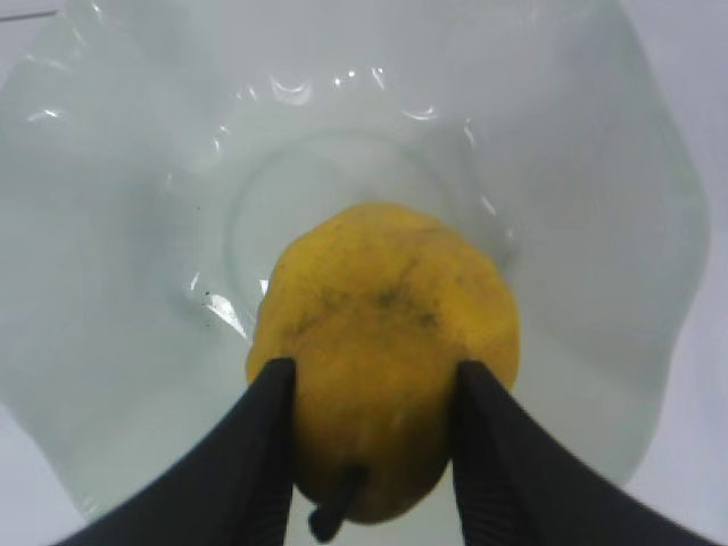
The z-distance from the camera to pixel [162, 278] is 21.2 centimeters.
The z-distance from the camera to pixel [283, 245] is 22.2 centimeters.
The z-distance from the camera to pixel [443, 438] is 10.5 centimeters.
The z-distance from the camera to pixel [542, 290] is 21.7 centimeters.
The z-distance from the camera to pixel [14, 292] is 17.5 centimeters.
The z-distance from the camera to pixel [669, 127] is 22.5 centimeters.
